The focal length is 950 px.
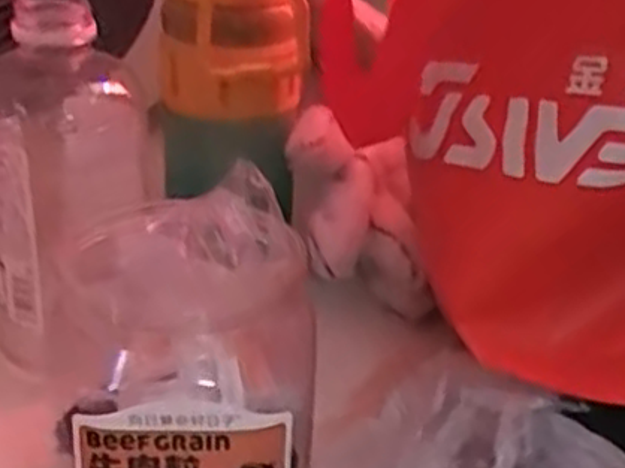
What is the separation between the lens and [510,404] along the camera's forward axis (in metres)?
0.373

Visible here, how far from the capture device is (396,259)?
22.47 inches

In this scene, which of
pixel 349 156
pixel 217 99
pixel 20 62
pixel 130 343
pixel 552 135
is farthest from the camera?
pixel 349 156

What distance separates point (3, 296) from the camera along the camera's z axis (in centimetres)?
49.4

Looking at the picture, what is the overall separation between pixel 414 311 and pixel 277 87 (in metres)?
0.159

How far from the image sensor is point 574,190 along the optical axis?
0.324m

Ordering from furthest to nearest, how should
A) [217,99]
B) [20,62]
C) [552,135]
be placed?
[217,99] → [20,62] → [552,135]

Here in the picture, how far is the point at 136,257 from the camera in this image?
0.325 metres

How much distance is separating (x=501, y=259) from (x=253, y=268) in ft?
0.312

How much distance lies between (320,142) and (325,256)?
0.215ft

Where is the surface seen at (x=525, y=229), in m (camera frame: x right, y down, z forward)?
(0.075, -0.002, 0.336)

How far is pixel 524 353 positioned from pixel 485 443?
0.152 ft

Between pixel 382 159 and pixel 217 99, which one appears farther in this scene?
pixel 382 159

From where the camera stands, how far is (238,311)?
0.348 meters

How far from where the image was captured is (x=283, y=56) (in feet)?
1.737

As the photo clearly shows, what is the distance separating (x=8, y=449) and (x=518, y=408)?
24.3 centimetres

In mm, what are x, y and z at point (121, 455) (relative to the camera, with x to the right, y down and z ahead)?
(-71, 82, 349)

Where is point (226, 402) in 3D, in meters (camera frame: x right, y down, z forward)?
(-0.031, 0.062, 0.344)

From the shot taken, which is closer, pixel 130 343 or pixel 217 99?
pixel 130 343

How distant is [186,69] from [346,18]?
0.329 ft

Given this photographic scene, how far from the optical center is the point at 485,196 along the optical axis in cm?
35.2

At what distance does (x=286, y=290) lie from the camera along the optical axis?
0.352m
